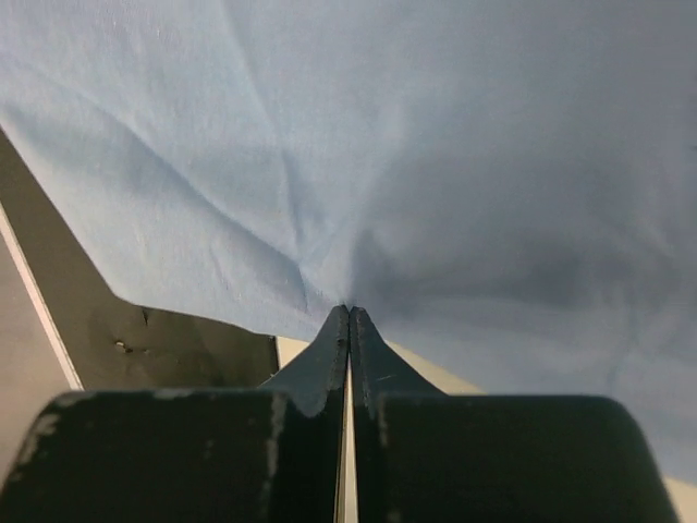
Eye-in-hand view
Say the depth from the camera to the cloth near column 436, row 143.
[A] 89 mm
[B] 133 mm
[B]

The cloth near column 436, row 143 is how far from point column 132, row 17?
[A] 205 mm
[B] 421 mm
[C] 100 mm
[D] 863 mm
[C]

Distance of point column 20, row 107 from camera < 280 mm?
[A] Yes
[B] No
[A]

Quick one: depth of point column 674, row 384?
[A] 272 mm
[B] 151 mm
[B]

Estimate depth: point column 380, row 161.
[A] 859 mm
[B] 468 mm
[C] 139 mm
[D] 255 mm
[C]

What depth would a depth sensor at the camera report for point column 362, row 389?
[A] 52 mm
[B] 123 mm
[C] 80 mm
[C]

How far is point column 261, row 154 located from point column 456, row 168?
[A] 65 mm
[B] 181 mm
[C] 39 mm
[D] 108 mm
[A]

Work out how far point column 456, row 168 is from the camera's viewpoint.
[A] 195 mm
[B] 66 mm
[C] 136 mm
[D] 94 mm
[C]

